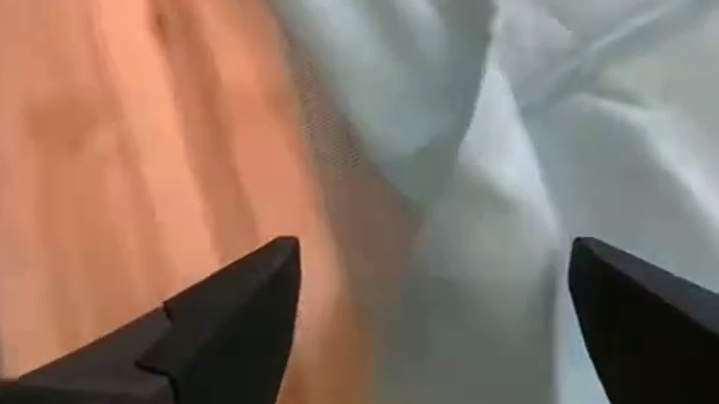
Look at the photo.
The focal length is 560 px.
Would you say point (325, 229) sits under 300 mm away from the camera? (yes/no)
Yes

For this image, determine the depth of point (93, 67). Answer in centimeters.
Maybe 17.3 cm.

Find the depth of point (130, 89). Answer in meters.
It's roughly 0.170 m from the lens.

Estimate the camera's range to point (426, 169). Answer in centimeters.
The depth is 15.4 cm.

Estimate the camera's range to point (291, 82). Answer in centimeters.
I'd estimate 16.6 cm.

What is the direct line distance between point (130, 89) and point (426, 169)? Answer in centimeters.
roughly 9.2 cm

